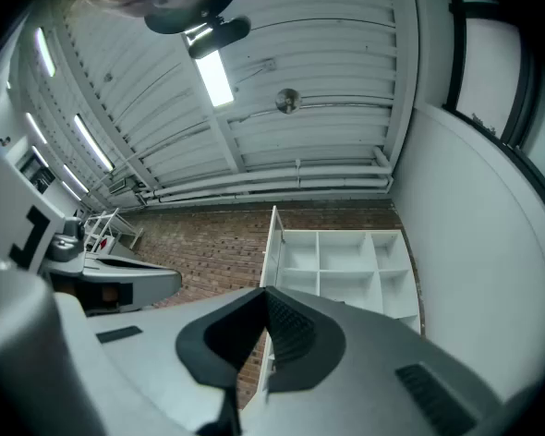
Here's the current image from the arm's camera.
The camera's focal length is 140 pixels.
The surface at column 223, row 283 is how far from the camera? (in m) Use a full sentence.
Judging by eye, the surface at column 223, row 283 is 1.26 m from the camera.
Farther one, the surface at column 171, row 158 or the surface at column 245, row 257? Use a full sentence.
Of the surface at column 171, row 158 and the surface at column 245, row 257, the one with the larger depth is the surface at column 171, row 158.
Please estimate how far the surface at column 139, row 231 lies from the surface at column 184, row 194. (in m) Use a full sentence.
Taking depth into account, the surface at column 139, row 231 and the surface at column 184, row 194 are 1.30 m apart.
